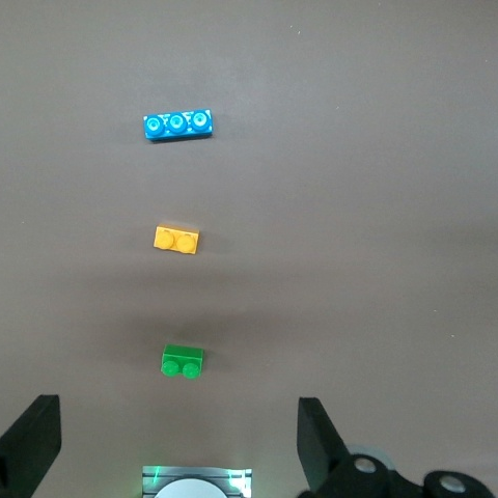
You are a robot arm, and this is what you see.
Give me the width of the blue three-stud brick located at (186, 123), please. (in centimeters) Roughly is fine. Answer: 3
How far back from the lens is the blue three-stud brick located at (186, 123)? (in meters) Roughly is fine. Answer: 0.55
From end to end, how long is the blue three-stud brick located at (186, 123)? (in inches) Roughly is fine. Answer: 4
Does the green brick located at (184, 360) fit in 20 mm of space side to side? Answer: Nope.
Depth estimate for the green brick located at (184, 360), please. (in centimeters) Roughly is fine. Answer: 63
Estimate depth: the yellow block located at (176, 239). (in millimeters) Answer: 595
